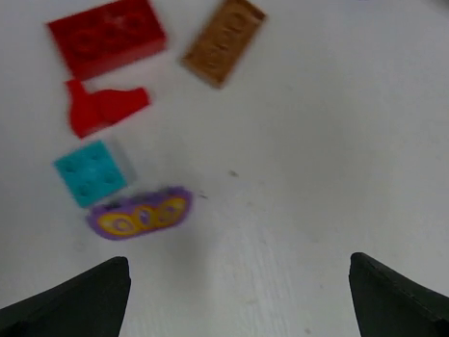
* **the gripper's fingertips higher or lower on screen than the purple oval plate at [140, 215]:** lower
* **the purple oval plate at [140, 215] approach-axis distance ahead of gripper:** 2.5 inches
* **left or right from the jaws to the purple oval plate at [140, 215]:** left
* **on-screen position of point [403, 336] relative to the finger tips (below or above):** below
